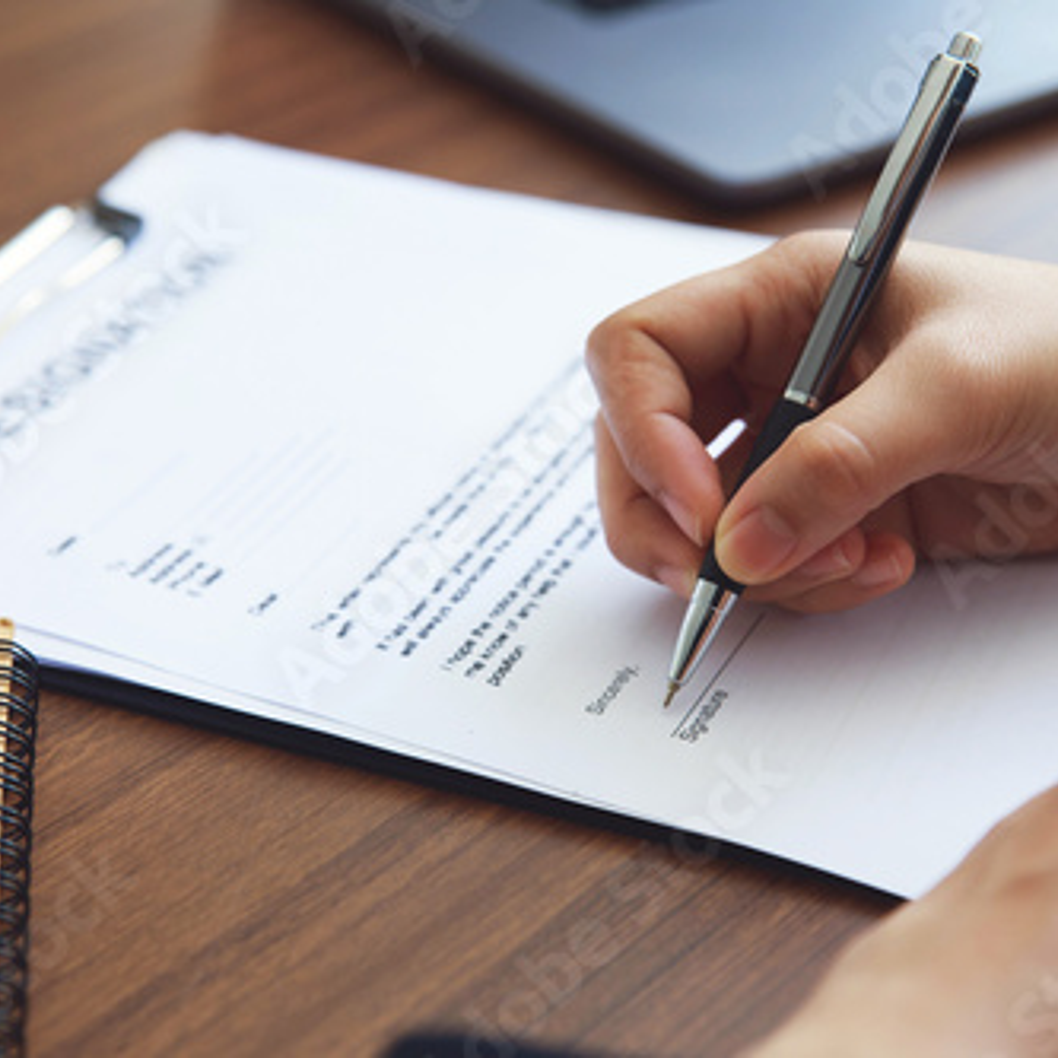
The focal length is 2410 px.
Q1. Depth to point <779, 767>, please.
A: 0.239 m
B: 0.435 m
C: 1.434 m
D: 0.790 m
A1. B

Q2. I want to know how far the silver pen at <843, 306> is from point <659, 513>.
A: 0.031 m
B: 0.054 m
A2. B

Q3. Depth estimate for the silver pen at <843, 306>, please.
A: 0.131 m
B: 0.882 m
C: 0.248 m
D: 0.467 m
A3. D

